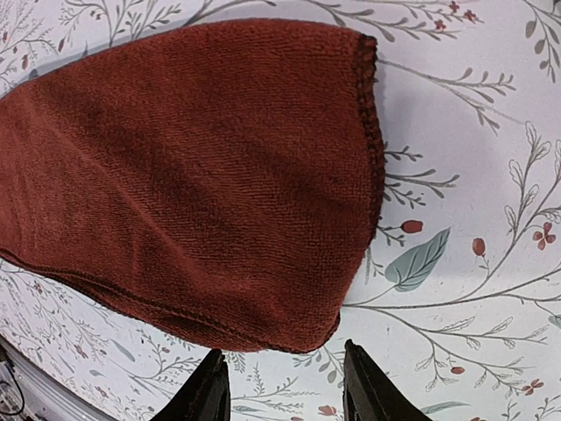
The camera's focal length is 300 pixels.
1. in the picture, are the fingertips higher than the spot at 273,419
yes
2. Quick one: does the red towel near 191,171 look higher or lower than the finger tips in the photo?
higher
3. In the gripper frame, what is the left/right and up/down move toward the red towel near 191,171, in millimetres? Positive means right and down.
[-38, -51]
